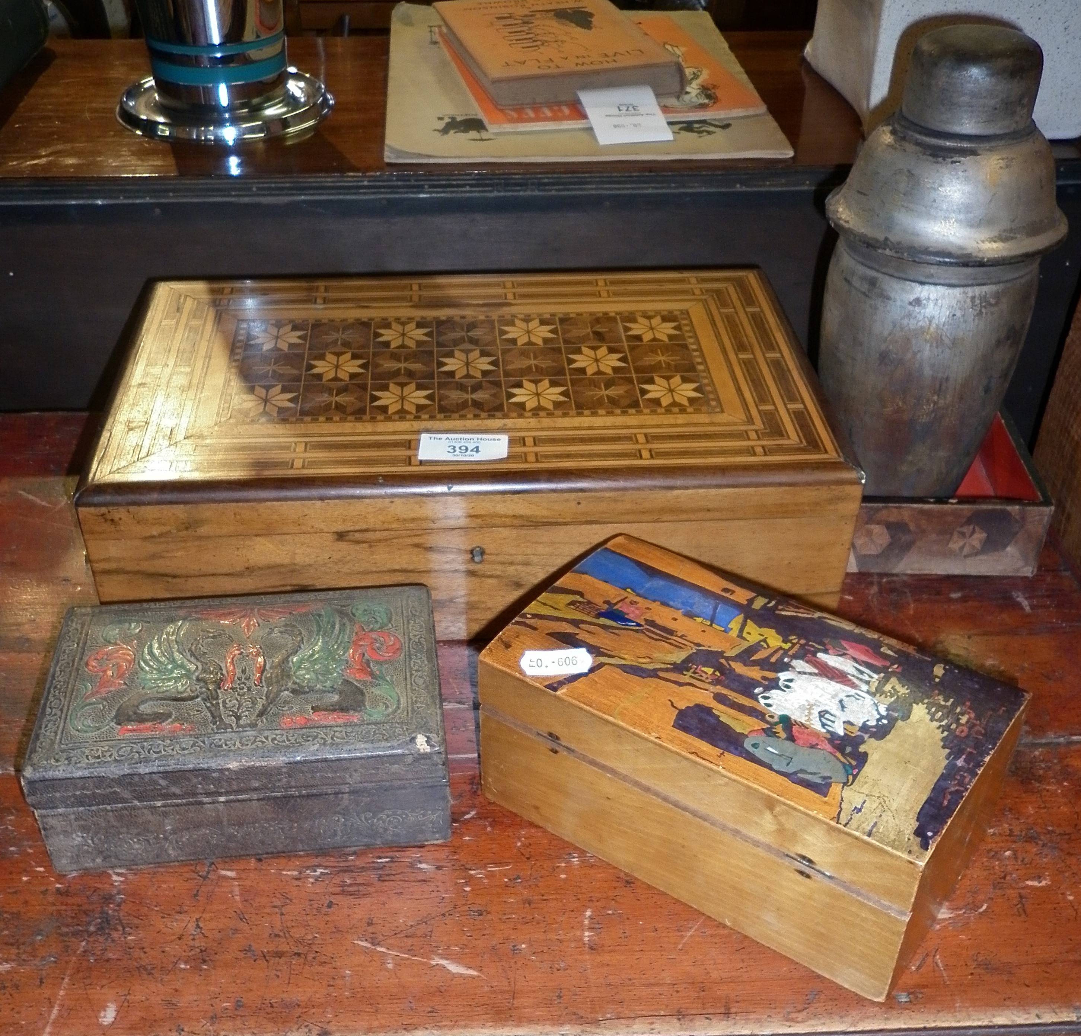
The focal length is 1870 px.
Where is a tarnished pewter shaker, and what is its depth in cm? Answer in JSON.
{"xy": [938, 262], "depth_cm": 81.9}
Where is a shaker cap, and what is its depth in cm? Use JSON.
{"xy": [973, 80], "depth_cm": 79.4}
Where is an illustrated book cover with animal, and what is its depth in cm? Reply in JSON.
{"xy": [683, 107], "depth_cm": 104.4}
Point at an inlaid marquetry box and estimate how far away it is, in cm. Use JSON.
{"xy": [508, 356], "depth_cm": 88.8}
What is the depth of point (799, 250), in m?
1.05
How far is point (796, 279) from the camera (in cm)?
107.5
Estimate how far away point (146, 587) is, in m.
0.82
